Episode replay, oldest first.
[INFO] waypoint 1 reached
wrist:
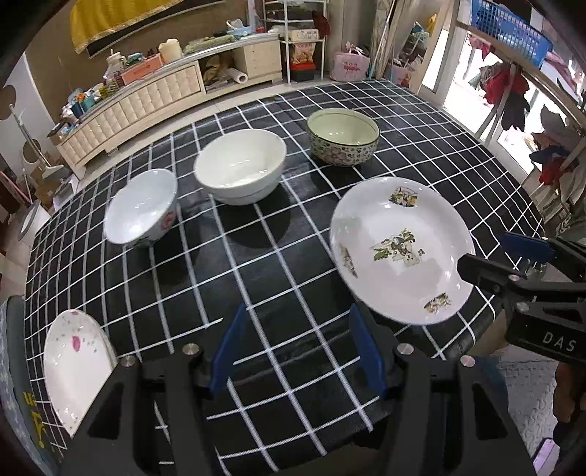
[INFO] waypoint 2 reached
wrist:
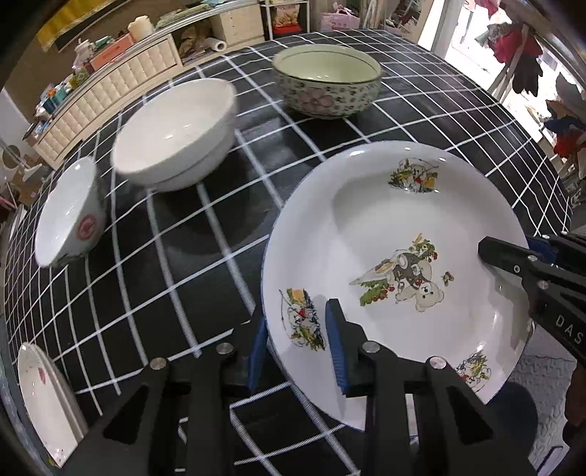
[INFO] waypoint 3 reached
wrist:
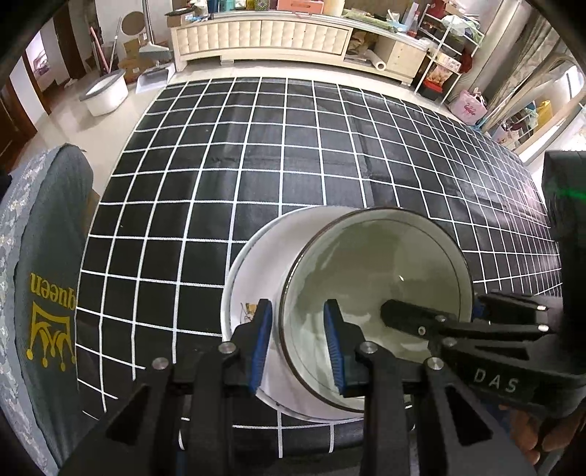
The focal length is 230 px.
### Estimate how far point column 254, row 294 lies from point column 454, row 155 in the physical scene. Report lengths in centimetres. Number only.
45.2

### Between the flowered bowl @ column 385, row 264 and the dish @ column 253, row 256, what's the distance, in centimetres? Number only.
9.5

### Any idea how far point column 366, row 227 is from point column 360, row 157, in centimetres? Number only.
21.6

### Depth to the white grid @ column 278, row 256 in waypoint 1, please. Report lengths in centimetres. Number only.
24.5

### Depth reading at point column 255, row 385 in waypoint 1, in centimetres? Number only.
18.2

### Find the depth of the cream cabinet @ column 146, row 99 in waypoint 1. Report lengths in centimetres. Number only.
96.8

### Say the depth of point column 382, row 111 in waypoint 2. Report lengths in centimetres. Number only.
20.2

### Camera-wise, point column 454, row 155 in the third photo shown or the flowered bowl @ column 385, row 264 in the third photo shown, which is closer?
flowered bowl @ column 385, row 264 in the third photo shown

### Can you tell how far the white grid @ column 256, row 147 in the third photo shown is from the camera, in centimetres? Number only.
27.2

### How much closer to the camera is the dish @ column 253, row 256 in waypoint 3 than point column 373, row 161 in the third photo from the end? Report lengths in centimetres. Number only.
14.9

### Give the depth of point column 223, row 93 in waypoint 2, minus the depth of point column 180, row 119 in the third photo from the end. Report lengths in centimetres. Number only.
-104.7

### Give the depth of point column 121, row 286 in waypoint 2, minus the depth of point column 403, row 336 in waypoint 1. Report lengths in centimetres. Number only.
-4.9

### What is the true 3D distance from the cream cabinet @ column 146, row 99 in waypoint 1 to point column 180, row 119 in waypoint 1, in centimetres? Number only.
31.0

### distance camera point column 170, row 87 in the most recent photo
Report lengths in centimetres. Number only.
31.4

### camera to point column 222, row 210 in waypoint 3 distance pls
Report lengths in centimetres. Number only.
23.3

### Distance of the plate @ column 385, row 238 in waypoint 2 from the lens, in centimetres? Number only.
13.8

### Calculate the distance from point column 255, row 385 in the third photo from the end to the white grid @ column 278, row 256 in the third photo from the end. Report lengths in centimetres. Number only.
13.8

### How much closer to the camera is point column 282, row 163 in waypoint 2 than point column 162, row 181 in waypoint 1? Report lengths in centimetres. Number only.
7.2

